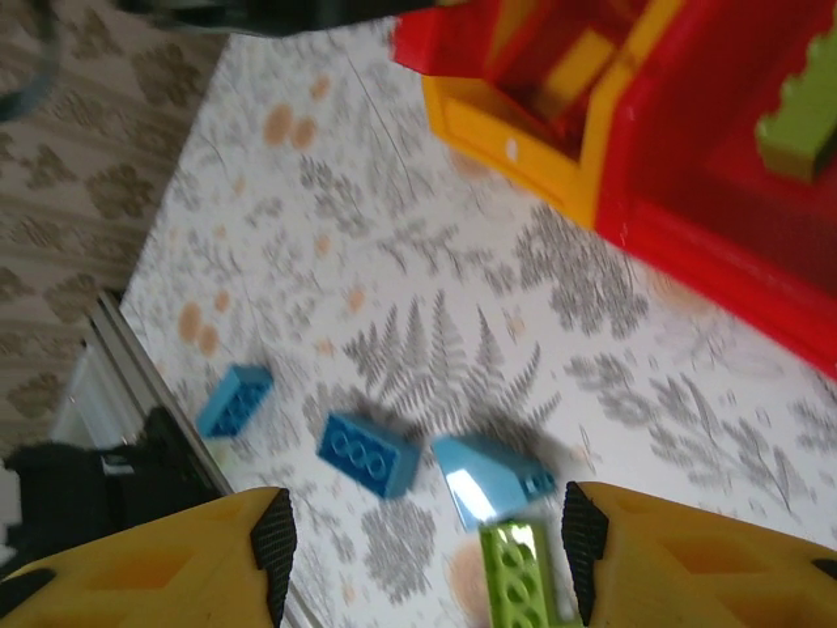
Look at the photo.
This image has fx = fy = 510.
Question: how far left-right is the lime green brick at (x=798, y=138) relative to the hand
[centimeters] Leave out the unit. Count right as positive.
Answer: +13.7

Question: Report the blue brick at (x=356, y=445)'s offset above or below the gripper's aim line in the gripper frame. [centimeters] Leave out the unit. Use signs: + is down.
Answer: +13.3

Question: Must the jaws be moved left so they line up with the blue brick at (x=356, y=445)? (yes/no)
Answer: Yes

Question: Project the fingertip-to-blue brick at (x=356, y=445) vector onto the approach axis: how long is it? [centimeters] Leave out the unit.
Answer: 18.0

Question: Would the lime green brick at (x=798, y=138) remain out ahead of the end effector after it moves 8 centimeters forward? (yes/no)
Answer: Yes

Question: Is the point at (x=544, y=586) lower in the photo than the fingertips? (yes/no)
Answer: Yes

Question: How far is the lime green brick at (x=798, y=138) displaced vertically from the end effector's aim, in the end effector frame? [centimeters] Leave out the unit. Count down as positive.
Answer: -5.2

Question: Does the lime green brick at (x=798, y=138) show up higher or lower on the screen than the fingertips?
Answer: Higher

